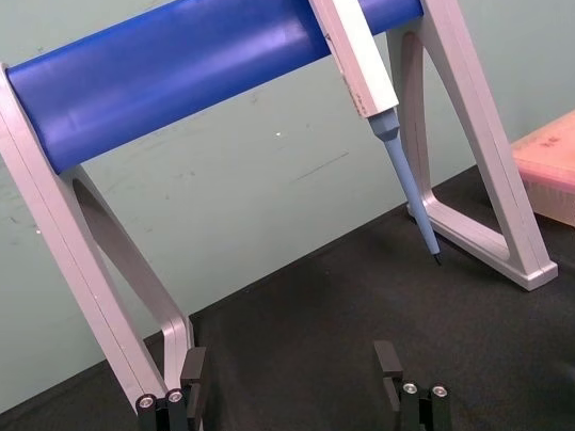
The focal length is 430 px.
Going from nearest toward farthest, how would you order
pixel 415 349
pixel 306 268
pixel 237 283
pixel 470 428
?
1. pixel 470 428
2. pixel 415 349
3. pixel 306 268
4. pixel 237 283

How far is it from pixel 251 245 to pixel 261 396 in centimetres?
42.9

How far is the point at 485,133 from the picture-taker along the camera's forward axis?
0.279m

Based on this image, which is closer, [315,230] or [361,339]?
[361,339]

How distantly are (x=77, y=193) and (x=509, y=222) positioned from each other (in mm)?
307

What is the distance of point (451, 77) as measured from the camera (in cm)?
27.4

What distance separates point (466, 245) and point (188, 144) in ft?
1.449

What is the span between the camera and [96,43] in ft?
0.816

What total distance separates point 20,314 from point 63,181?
52.1 cm

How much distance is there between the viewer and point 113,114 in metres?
0.253

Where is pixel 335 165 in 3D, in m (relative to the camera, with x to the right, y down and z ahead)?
(0.082, -0.085, 0.725)

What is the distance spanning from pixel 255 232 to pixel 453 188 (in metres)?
0.368

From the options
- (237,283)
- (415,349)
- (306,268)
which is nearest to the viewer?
(415,349)

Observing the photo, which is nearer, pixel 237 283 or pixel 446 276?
pixel 446 276

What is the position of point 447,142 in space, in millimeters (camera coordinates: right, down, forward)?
(295, -135, 783)

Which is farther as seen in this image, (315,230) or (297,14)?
(315,230)

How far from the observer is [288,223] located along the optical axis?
73.6cm

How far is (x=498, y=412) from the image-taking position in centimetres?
23.5

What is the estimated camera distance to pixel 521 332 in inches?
10.81

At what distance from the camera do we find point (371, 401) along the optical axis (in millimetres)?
275

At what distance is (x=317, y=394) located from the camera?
11.59 inches

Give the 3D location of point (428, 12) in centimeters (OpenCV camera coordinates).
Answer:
(8.9, -12.9, 26.5)

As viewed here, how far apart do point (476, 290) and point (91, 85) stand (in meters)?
0.301
